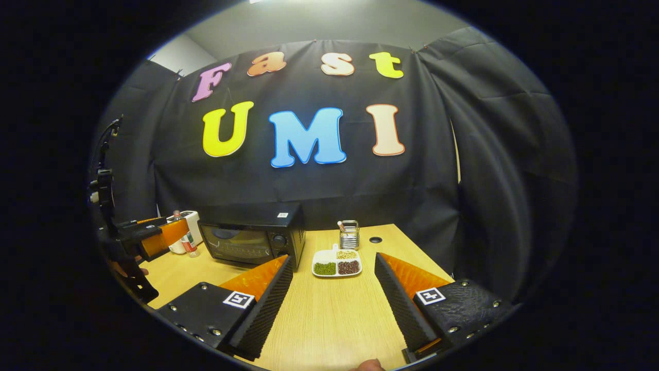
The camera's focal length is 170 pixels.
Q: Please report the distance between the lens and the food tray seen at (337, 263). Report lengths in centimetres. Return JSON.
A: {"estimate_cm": 47.0}
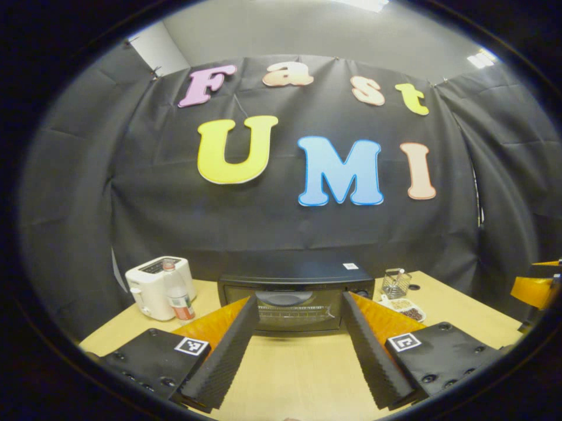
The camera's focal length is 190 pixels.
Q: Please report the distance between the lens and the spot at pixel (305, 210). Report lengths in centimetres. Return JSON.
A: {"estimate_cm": 73.3}
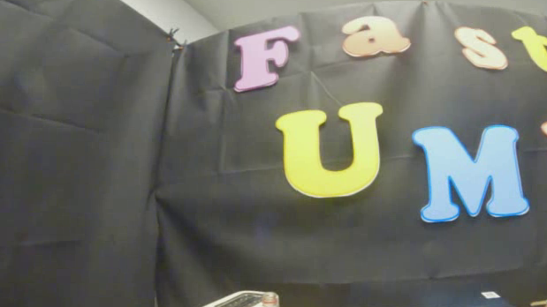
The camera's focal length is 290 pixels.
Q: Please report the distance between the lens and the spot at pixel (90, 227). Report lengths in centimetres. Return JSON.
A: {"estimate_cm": 73.3}
